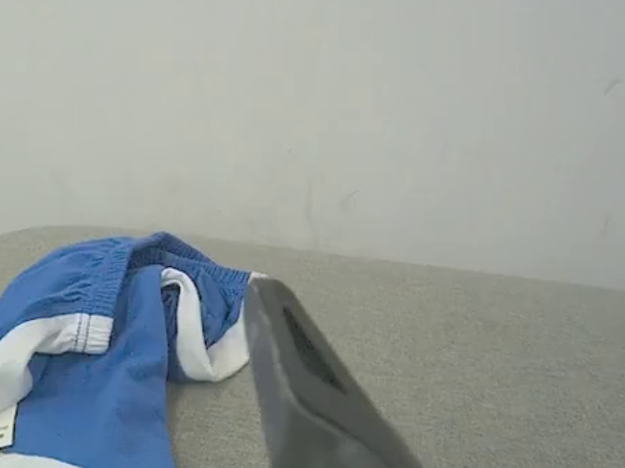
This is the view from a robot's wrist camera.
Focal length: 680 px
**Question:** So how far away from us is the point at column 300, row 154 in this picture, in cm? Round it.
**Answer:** 70 centimetres

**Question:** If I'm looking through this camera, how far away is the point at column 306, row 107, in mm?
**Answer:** 682 millimetres

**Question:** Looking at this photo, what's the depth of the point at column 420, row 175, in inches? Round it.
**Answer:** 28 inches

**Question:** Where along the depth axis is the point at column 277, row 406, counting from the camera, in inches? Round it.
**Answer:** 3 inches

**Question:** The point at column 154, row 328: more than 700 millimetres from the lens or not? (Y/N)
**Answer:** N

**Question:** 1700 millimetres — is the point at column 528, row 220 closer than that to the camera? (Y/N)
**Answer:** Y

